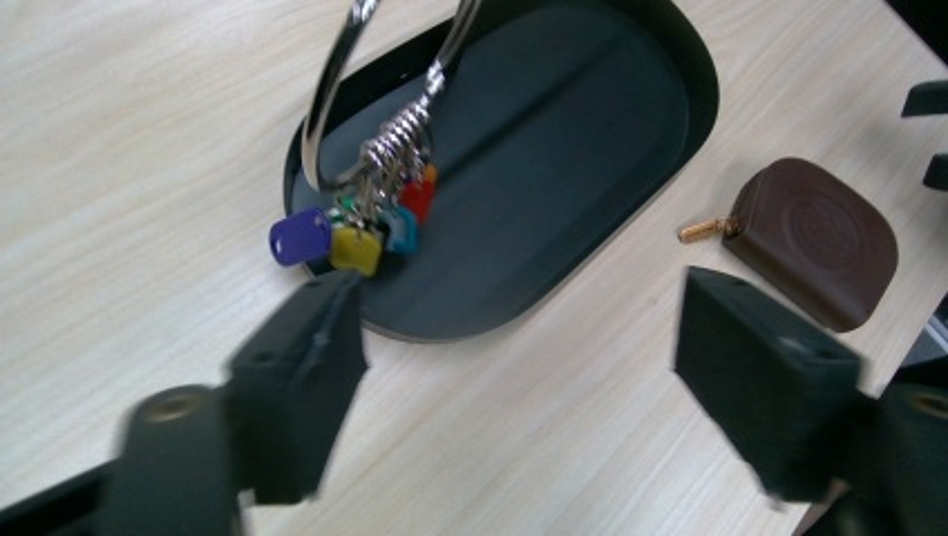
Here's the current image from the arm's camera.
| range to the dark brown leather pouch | 304 mm |
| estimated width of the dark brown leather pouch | 108 mm |
